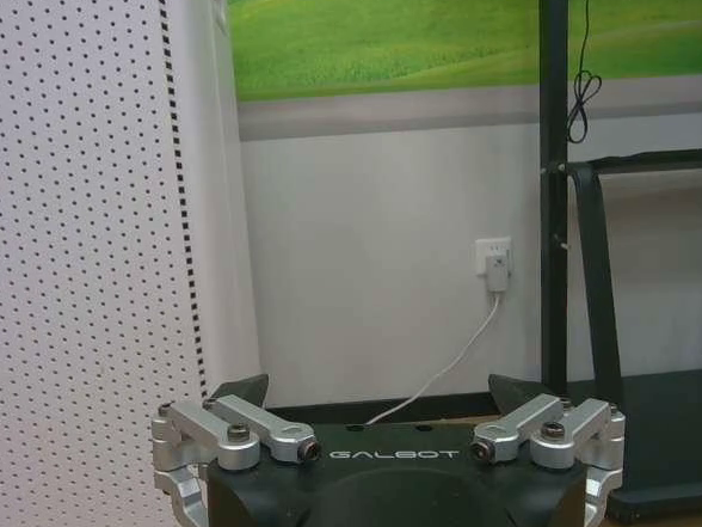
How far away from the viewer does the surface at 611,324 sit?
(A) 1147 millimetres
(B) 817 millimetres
B

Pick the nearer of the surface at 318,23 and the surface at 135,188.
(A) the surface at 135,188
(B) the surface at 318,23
A

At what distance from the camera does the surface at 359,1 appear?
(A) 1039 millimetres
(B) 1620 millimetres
A

